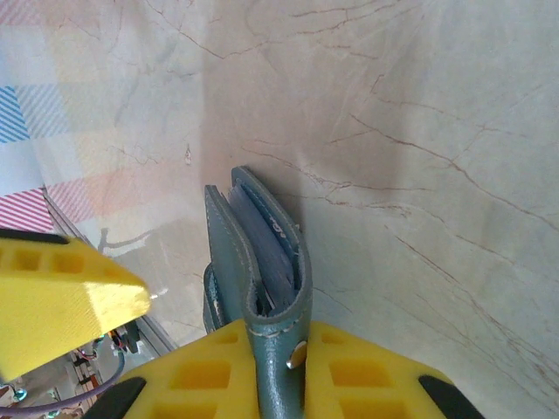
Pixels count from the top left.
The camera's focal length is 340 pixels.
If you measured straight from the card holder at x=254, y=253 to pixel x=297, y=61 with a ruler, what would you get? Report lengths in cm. 5.5 cm
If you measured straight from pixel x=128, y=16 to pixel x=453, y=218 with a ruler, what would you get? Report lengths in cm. 16.9 cm
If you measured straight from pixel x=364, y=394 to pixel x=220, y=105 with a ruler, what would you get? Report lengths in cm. 10.7 cm
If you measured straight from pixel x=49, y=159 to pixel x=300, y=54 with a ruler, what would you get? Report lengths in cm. 47.8 cm
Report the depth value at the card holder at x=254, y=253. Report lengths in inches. 3.5 in
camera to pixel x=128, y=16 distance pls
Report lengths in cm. 16.3 cm
